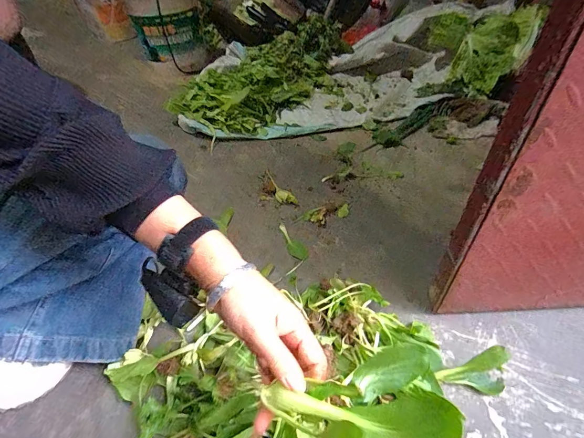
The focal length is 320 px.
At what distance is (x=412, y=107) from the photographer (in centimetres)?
102.0

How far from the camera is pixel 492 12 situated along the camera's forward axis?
3.312 ft

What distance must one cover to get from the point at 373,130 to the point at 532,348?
0.670 meters

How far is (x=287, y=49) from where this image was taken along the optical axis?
1.183 metres

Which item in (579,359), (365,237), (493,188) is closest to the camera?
(493,188)

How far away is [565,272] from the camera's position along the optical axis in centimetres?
45.3

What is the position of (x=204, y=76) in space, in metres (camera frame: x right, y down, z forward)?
(-0.300, -0.488, 1.100)

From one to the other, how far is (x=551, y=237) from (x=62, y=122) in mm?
560

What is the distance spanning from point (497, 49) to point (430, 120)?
28.7cm

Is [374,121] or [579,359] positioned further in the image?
[374,121]

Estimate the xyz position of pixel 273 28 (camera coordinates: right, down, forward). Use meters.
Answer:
(-0.079, -0.837, 1.403)

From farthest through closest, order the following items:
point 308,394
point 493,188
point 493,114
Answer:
point 493,114 > point 493,188 > point 308,394

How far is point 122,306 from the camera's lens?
20.04 inches

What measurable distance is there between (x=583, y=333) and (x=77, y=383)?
814mm

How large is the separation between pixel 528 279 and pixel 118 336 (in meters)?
0.625

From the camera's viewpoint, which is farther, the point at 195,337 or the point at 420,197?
the point at 420,197

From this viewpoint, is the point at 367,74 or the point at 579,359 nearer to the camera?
the point at 579,359

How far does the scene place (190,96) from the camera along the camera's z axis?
3.505ft

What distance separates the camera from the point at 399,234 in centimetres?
68.0

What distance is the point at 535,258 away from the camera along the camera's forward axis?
432mm

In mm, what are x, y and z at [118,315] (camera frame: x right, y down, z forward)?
(-274, 153, 506)

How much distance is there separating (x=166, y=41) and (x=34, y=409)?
4.001ft

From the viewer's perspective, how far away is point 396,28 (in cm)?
116.7
